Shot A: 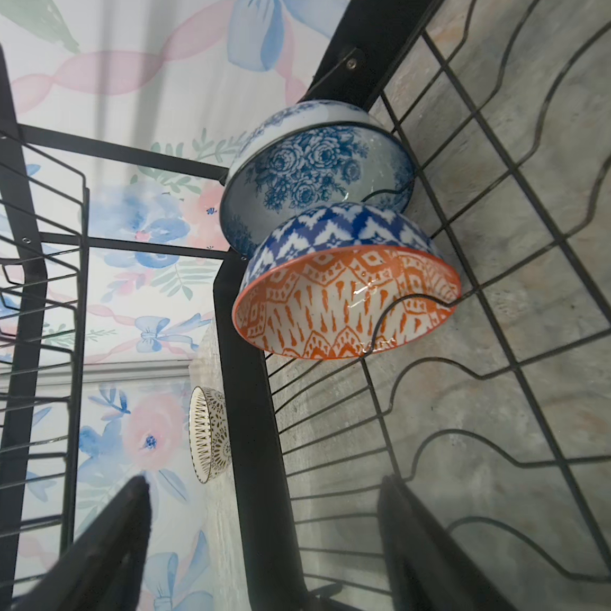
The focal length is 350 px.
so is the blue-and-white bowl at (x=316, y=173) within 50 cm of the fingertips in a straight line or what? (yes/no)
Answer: Yes
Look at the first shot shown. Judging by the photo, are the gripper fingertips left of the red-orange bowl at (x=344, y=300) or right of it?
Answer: Left
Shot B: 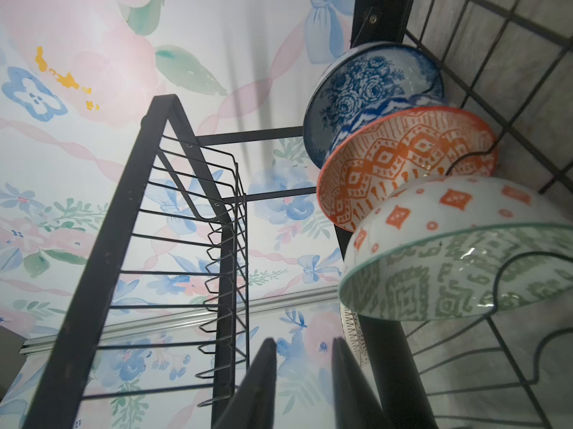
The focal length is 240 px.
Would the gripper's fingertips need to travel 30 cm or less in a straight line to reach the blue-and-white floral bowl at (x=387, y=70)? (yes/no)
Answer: Yes
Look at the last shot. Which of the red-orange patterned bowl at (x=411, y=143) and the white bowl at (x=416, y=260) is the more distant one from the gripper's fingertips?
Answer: The red-orange patterned bowl
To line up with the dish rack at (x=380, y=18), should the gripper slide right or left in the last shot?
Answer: Right
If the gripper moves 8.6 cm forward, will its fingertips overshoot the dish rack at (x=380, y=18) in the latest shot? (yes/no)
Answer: No
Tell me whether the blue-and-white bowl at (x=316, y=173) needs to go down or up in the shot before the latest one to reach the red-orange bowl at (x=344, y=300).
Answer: Down
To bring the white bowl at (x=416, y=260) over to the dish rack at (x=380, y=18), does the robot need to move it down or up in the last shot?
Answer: Up
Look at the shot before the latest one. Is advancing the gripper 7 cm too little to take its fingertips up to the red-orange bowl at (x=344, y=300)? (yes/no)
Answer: Yes
